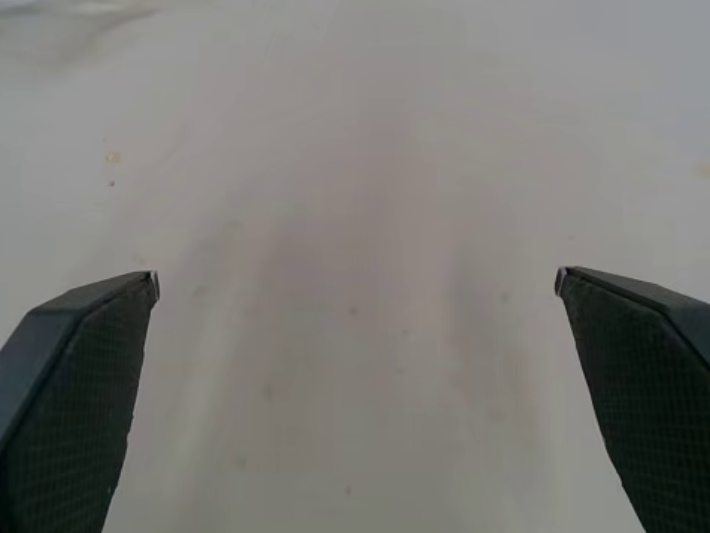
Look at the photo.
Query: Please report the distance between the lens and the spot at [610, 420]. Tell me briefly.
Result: It's about 8.7 cm away.
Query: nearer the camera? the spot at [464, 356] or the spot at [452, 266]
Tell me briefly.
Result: The spot at [464, 356] is closer.
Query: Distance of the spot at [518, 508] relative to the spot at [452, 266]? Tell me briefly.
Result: Estimated: 8.1 cm.
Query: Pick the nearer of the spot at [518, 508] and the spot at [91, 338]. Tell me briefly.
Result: Should be the spot at [91, 338].
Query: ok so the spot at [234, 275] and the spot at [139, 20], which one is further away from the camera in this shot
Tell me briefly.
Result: That would be the spot at [139, 20].
